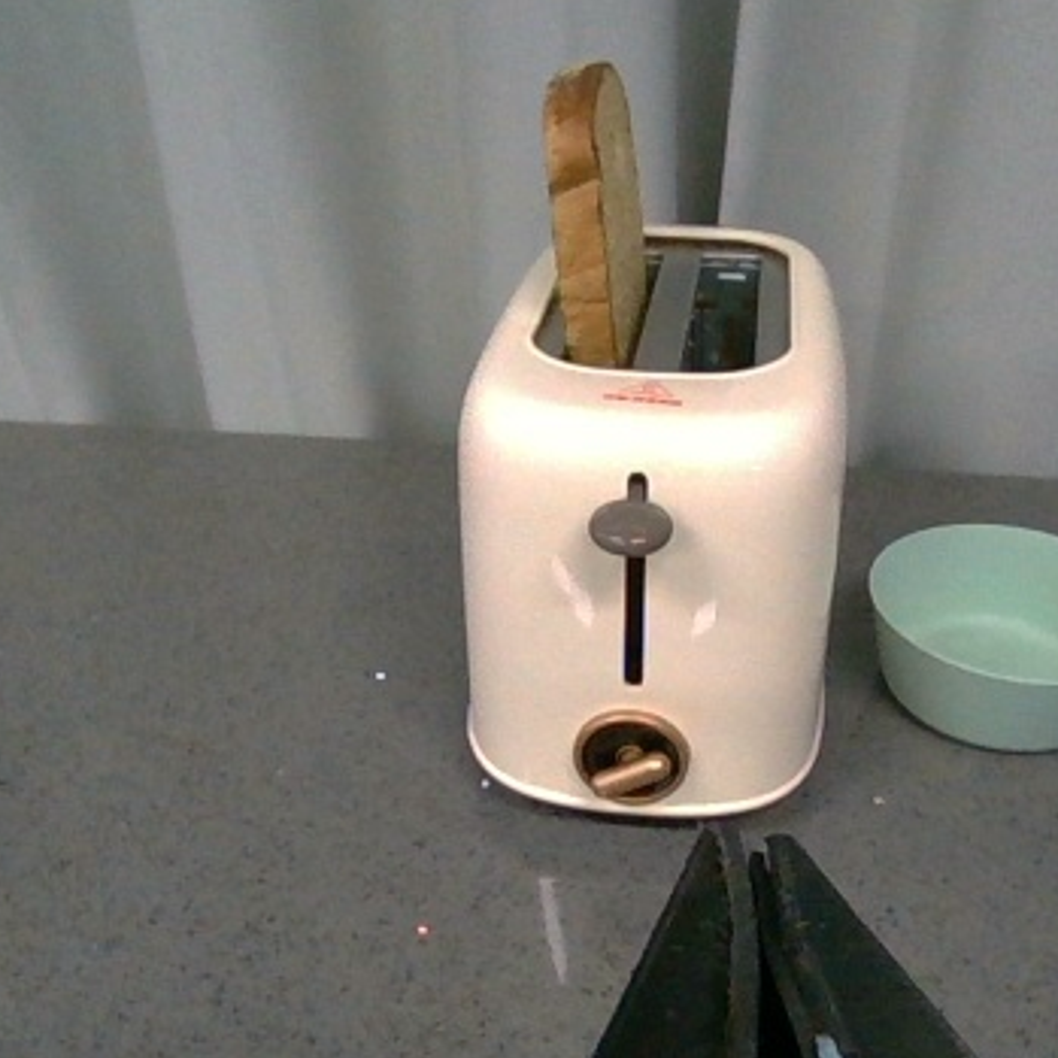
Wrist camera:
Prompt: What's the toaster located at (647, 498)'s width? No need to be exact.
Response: about 121 millimeters

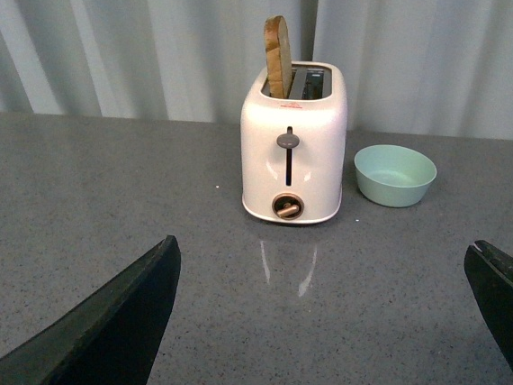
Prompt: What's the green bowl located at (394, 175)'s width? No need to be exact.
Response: about 115 millimeters

